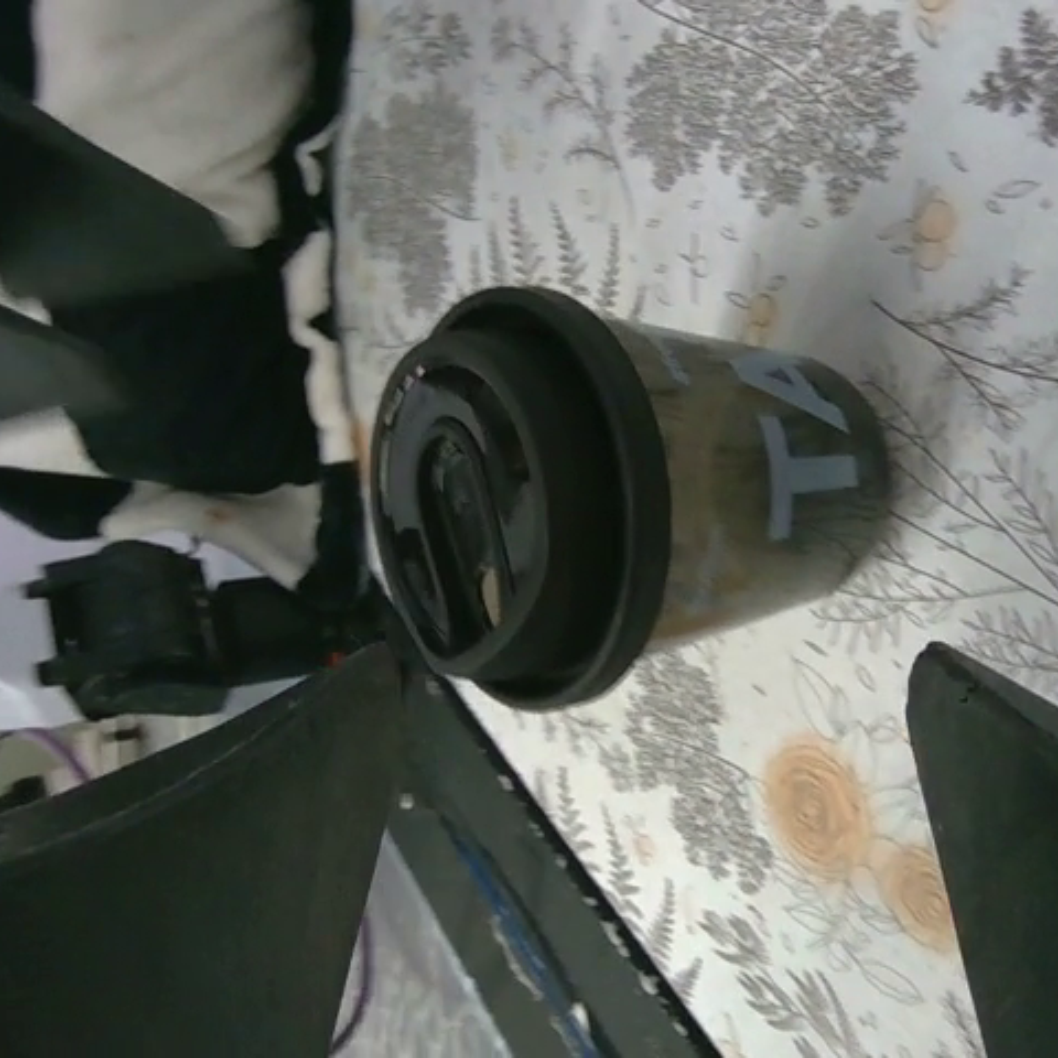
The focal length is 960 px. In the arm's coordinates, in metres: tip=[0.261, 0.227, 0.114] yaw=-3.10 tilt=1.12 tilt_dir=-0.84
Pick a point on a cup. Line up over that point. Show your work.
Cup: at (633, 468)
Where the gripper would land: (1048, 587)
Offset right in the picture ≈ -0.022 m
Offset up in the picture ≈ 0.029 m
Picture right, in the arm's axes = (cos(yaw), sin(yaw)) = (cos(-3.10), sin(-3.10)) = (-0.999, -0.042)
Picture up, in the arm's axes = (-sin(yaw), cos(yaw)) = (0.042, -0.999)
Move = offset right × picture right + offset up × picture up = -0.022 × (-0.999, -0.042) + 0.029 × (0.042, -0.999) = (0.023, -0.028) m
Target = tip + move = (0.261, 0.227) + (0.023, -0.028) = (0.284, 0.199) m
Length of the move = √(0.023² + (-0.028)²) = 0.036 m
Lined up to begin with (within 0.02 m)? 0.036 ≥ 0.02, so no
